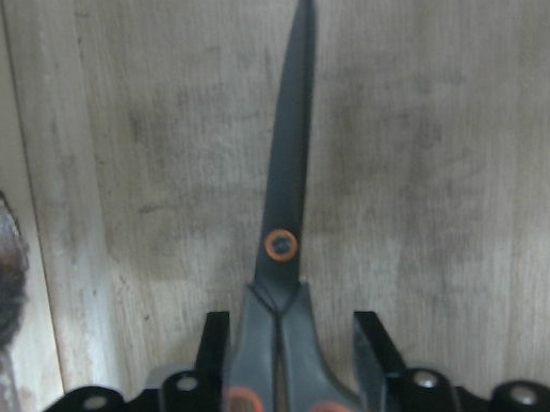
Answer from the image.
[request] farther from camera: the spot at (165, 315) or the spot at (7, 335)?
[reply] spot at (165, 315)
[request] how far is it the scissors near (289, 193) to the spot at (545, 176)
[centimetres] Leave out the unit.
[reply] 10.3
[request] Quick one: depth of the scissors near (289, 193)? [centimetres] Leave out the unit.
[reply] 17.1
[request] What is the distance between the camera and the spot at (506, 214)? [centimetres] Leave out the unit.
[reply] 19.7
[request] Has the spot at (346, 259) got more than 8.1cm of space between it and the camera? Yes or no?
[reply] yes
[request] how far away is the spot at (281, 220) from the camera in this shot
[centimetres] Leave out the unit.
[reply] 17.1
